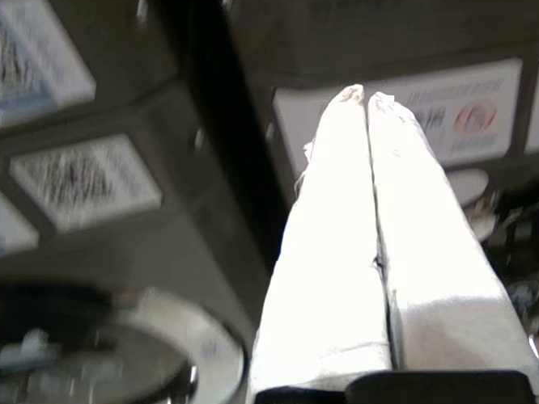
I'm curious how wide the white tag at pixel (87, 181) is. Approx. 10.0 centimeters
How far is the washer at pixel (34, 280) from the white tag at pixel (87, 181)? Approx. 17.1 centimeters
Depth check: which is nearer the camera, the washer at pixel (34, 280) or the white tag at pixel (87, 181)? The white tag
